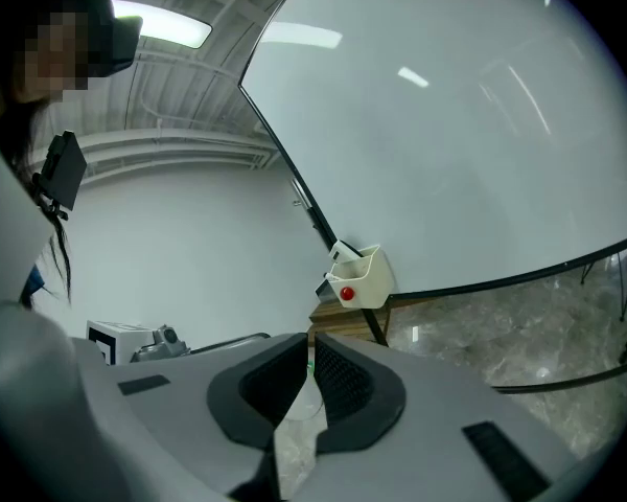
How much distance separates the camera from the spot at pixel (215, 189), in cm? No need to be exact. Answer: 166cm.
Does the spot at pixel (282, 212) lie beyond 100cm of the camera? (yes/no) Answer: Yes.
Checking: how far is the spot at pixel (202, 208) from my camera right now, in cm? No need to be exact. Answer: 146cm.
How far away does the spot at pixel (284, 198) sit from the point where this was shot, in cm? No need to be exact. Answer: 256cm.
